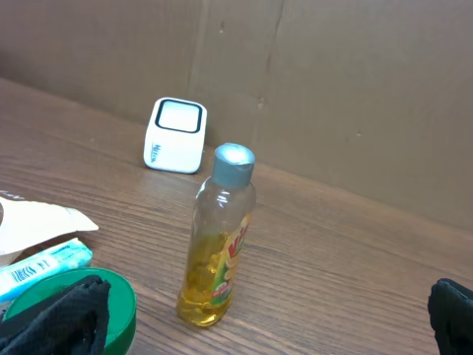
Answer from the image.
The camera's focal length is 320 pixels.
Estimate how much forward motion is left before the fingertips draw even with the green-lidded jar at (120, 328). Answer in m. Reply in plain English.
In the gripper's forward direction, the gap from the tips to the green-lidded jar at (120, 328) measures 0.055 m.
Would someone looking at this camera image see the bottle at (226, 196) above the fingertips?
Yes.
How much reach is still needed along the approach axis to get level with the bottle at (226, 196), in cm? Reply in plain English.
Depth-wise, along the approach, the bottle at (226, 196) lies in front of the fingers by 13.9 cm.
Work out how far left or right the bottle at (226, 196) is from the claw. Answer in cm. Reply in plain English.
The off-center distance of the bottle at (226, 196) from the gripper centerline is 3.9 cm left.
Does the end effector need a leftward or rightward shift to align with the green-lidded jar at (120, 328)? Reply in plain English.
Compared with the jaws, the green-lidded jar at (120, 328) is off to the left.
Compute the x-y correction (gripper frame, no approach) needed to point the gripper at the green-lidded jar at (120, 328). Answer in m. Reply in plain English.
The alignment correction needed for the green-lidded jar at (120, 328) in the tool frame is 0.089 m left and 0.082 m down.
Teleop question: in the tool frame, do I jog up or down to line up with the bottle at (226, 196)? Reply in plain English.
In gripper coordinates, pointing straight at the bottle at (226, 196) requires the gripper to move down.
